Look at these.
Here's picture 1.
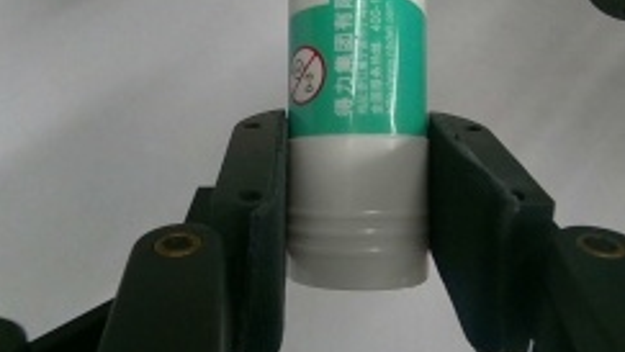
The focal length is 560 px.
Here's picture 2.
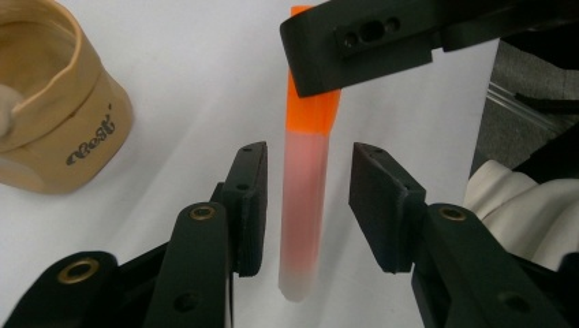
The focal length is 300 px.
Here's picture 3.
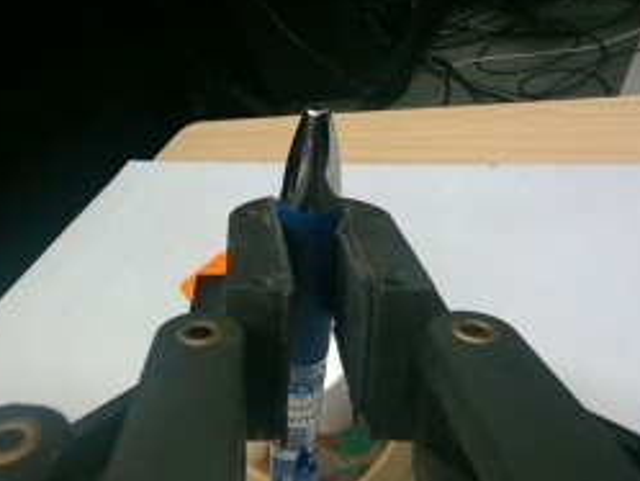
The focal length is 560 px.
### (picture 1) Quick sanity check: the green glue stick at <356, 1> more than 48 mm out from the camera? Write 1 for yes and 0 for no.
1

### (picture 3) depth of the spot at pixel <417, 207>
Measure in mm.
The spot at pixel <417, 207> has a depth from the camera of 381 mm.

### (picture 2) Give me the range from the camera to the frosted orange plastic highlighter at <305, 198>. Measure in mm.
Along the camera's viewing axis, the frosted orange plastic highlighter at <305, 198> is 111 mm out.

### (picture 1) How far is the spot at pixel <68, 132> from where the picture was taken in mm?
Looking through the camera, the spot at pixel <68, 132> is about 154 mm away.

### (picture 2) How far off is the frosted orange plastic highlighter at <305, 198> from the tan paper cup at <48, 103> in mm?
The estimated distance from the frosted orange plastic highlighter at <305, 198> to the tan paper cup at <48, 103> is 120 mm.

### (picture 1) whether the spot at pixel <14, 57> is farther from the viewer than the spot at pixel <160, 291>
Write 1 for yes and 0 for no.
1

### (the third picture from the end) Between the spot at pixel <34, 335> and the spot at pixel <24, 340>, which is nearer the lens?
Looking at the spot at pixel <24, 340> and the spot at pixel <34, 335>, what sits nearer the lens is the spot at pixel <24, 340>.

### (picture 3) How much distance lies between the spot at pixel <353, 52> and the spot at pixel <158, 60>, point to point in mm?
distance from the spot at pixel <353, 52> to the spot at pixel <158, 60> is roughly 524 mm

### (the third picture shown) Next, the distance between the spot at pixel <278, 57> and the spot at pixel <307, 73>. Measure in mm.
The spot at pixel <278, 57> and the spot at pixel <307, 73> are 92 mm apart.

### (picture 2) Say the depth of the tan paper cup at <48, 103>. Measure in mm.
The range from the camera to the tan paper cup at <48, 103> is 129 mm.

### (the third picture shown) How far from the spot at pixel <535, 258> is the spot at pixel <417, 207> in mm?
Going straight from the spot at pixel <417, 207> to the spot at pixel <535, 258> covers 87 mm.

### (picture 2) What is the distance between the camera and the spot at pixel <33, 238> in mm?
The camera sees the spot at pixel <33, 238> at a depth of 173 mm.

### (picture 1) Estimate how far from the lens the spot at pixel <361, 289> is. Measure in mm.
The distance from the camera to the spot at pixel <361, 289> is 91 mm.

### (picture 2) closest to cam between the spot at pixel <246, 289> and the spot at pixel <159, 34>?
Comparing how far the spot at pixel <246, 289> and the spot at pixel <159, 34> are from the camera, the nearer is the spot at pixel <246, 289>.

